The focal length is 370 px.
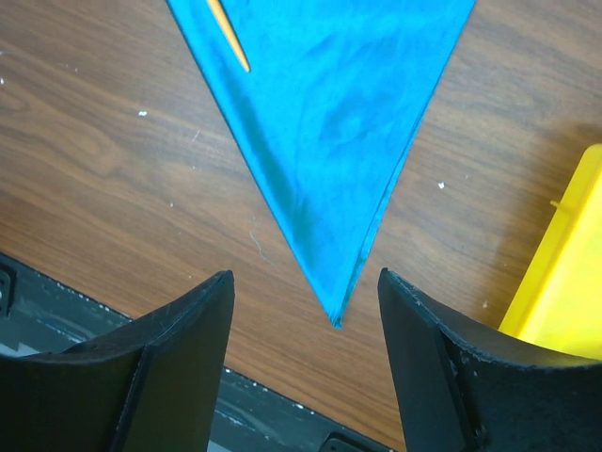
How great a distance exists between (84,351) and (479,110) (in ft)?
1.00

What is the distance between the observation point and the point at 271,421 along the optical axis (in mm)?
431

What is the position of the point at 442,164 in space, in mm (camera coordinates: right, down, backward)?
(111, -56, -306)

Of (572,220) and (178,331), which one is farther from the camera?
(572,220)

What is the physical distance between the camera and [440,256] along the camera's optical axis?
0.33m

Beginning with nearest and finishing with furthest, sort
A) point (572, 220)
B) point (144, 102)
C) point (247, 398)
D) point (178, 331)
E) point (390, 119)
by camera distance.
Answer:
point (178, 331) < point (572, 220) < point (390, 119) < point (144, 102) < point (247, 398)

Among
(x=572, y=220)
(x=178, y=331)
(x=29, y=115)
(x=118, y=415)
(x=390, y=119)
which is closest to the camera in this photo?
(x=118, y=415)

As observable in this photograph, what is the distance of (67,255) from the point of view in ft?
1.35

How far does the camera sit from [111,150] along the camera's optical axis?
1.179ft

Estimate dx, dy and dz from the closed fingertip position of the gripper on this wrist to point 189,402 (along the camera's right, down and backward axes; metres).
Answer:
(-0.029, 0.026, 0.055)

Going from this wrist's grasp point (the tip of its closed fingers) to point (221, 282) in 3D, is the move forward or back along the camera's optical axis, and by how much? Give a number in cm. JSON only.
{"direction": "back", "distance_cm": 2.3}

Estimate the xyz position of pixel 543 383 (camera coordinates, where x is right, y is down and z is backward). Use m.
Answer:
(0.029, 0.019, -0.045)

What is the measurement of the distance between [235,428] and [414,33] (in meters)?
0.45

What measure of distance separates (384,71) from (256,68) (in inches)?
4.14

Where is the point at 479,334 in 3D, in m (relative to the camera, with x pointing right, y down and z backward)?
(0.039, 0.023, -0.083)

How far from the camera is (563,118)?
0.28m

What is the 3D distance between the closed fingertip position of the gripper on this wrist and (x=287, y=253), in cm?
21.1

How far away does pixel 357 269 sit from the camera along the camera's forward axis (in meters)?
0.35

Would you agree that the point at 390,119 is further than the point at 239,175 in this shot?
No

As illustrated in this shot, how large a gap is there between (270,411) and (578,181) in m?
0.38

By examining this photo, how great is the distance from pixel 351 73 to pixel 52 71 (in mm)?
281

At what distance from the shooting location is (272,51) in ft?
0.99

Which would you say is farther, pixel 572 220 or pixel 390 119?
pixel 390 119

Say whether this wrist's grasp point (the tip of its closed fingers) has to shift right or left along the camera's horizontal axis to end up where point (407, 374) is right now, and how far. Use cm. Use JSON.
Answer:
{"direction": "right", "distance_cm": 3.0}

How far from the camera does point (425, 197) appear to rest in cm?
31.7

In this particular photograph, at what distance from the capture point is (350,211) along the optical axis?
331 mm

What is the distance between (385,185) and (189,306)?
0.24m
